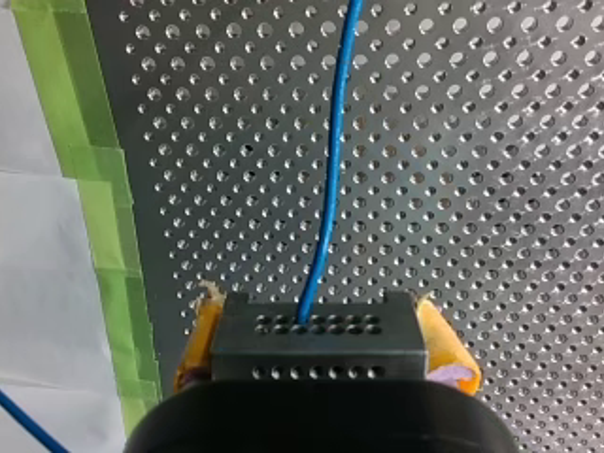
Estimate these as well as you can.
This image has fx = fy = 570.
the surface at (578, 104) depth from viewpoint (mm) ... 361
the surface at (83, 363) depth from viewpoint (mm) ... 540
the surface at (83, 433) depth from viewpoint (mm) ... 592
the surface at (557, 367) depth from viewpoint (mm) ... 468
the surface at (127, 61) depth from viewpoint (mm) ... 383
the surface at (557, 421) depth from viewpoint (mm) ... 499
distance from camera to the surface at (506, 184) (mm) ... 394
the surface at (83, 363) ↔ the surface at (578, 104) distance (mm) ... 470
